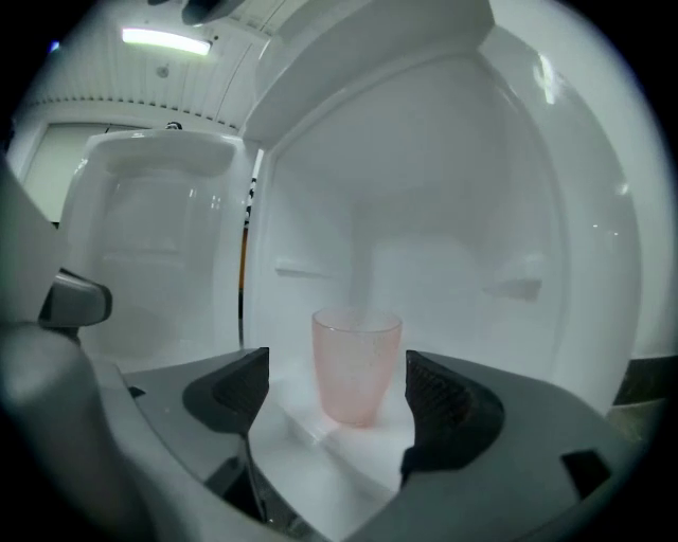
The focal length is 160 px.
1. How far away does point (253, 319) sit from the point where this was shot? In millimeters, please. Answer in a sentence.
The distance from the camera to point (253, 319) is 174 mm.
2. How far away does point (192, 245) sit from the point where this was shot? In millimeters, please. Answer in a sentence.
The distance from the camera to point (192, 245) is 161 mm.
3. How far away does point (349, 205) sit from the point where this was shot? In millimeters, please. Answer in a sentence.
The distance from the camera to point (349, 205) is 271 mm.
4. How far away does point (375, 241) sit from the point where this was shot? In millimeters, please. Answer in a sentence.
The distance from the camera to point (375, 241) is 246 mm.
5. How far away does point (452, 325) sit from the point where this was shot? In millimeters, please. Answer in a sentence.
The distance from the camera to point (452, 325) is 166 mm.
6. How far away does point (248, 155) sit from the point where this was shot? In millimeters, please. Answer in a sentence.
The distance from the camera to point (248, 155) is 167 mm.
